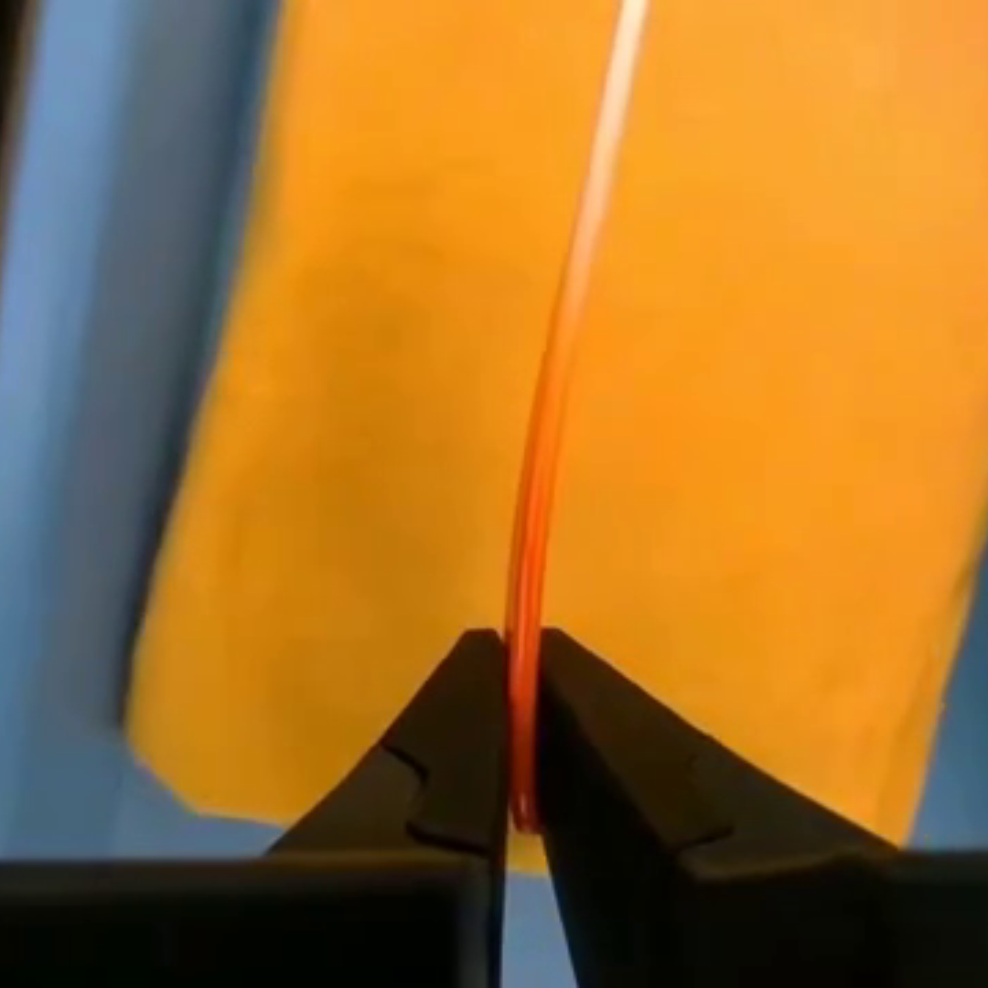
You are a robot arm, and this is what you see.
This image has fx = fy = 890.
Query: Is the thin orange strip at (566, 360) at a distance of less than 1.6cm from the tips of the gripper fingers?
Result: no
Query: With respect to the gripper, is the cloth at (745, 413) located on the left or on the right?
Result: right
Query: Along the gripper's pointing direction, would the cloth at (745, 413) lie beyond a 3cm advance?
Result: no
